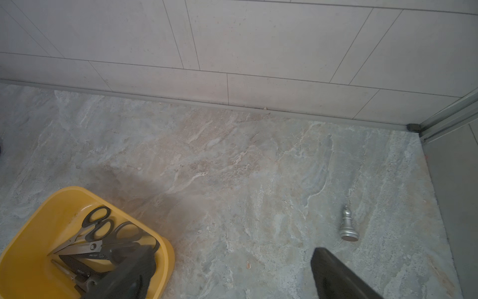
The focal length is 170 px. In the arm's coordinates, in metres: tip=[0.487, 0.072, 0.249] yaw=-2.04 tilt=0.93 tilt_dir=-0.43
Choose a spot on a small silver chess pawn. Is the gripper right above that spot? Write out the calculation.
Small silver chess pawn: at (349, 235)
Where the gripper would land: (238, 250)
Error right in the image ≈ 0.186 m
Error up in the image ≈ 0.022 m
Image right, in the arm's axes = (cos(yaw), sin(yaw)) = (cos(-2.04), sin(-2.04)) = (-0.452, -0.892)
Image up, in the arm's axes = (-sin(yaw), cos(yaw)) = (0.892, -0.452)
Move = error right · image right + error up · image up = 0.186 · (-0.452, -0.892) + 0.022 · (0.892, -0.452) = (-0.064, -0.176) m
Target = tip + move = (0.487, 0.072) + (-0.064, -0.176) = (0.423, -0.104) m
Length of the move = √((-0.064)² + (-0.176)²) = 0.187 m
Lined up (within 0.02 m)? 0.187 ≥ 0.02, so no
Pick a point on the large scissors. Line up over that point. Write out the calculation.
Large scissors: at (100, 222)
Where the gripper would land: (238, 250)
Error right in the image ≈ -0.273 m
Error up in the image ≈ 0.043 m
Image right, in the arm's axes = (cos(yaw), sin(yaw)) = (cos(-2.04), sin(-2.04)) = (-0.452, -0.892)
Image up, in the arm's axes = (-sin(yaw), cos(yaw)) = (0.892, -0.452)
Move = error right · image right + error up · image up = -0.273 · (-0.452, -0.892) + 0.043 · (0.892, -0.452) = (0.162, 0.224) m
Target = tip + move = (0.487, 0.072) + (0.162, 0.224) = (0.649, 0.296) m
Length of the move = √(0.162² + 0.224²) = 0.276 m
Lined up before moving (within 0.02 m)? 0.276 ≥ 0.02, so no
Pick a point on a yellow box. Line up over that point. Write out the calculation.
Yellow box: at (60, 208)
Where the gripper would land: (238, 250)
Error right in the image ≈ -0.330 m
Error up in the image ≈ 0.063 m
Image right, in the arm's axes = (cos(yaw), sin(yaw)) = (cos(-2.04), sin(-2.04)) = (-0.452, -0.892)
Image up, in the arm's axes = (-sin(yaw), cos(yaw)) = (0.892, -0.452)
Move = error right · image right + error up · image up = -0.330 · (-0.452, -0.892) + 0.063 · (0.892, -0.452) = (0.205, 0.266) m
Target = tip + move = (0.487, 0.072) + (0.205, 0.266) = (0.692, 0.338) m
Length of the move = √(0.205² + 0.266²) = 0.336 m
Lined up before moving (within 0.02 m)? 0.336 ≥ 0.02, so no
